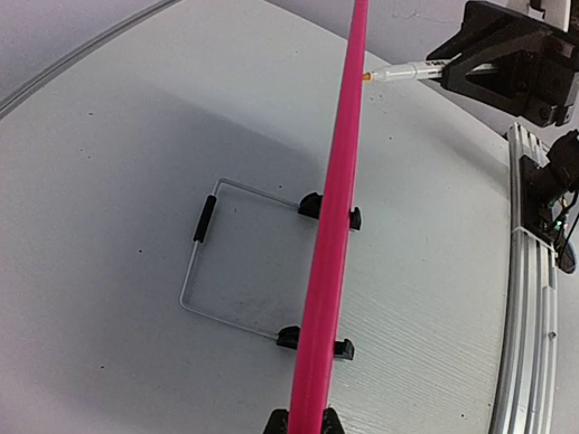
Q1. Nearer to camera: the spot at (x=202, y=62), or the spot at (x=103, y=333)?
A1. the spot at (x=103, y=333)

Q2. Nearer to camera: the spot at (x=262, y=7), or the spot at (x=108, y=208)?
A2. the spot at (x=108, y=208)

Q3. Nearer to camera: the spot at (x=411, y=3), or the spot at (x=171, y=251)?
A3. the spot at (x=171, y=251)

Q4. Work out how far the spot at (x=81, y=20) is from the camera's viewpoint.
A4. 0.493 m

